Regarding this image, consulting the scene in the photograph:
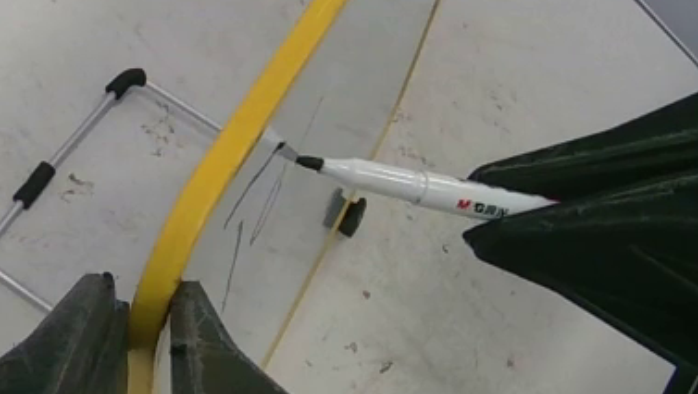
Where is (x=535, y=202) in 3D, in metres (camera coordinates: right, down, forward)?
(0.050, 0.002, 0.237)

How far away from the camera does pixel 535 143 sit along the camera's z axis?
0.655 metres

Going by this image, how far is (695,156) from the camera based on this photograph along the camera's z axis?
240mm

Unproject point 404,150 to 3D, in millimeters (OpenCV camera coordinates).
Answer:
(35, -32, 574)

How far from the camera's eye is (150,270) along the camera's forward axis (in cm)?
13.0

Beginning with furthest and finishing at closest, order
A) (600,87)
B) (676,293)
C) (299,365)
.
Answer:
(600,87)
(299,365)
(676,293)

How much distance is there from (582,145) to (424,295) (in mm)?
296

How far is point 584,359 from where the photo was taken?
578 mm

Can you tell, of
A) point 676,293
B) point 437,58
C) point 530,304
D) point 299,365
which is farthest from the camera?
point 437,58

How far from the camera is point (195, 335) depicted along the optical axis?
0.107 meters

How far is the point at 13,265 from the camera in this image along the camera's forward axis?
1.263ft

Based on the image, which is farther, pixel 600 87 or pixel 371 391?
pixel 600 87

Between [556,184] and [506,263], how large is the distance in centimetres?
2.7

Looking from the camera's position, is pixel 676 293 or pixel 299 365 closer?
pixel 676 293

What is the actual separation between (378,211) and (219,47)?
15.0 cm

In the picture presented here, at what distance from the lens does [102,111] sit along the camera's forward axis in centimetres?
45.3

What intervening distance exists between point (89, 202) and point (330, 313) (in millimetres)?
156

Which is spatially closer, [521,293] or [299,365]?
[299,365]

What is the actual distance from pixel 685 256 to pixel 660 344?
32 millimetres

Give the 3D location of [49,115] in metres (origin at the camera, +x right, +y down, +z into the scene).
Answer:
(-0.170, -0.047, 0.434)

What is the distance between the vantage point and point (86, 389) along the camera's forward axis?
8.8 centimetres

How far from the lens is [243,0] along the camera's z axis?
556 millimetres

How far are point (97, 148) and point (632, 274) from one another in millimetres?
302
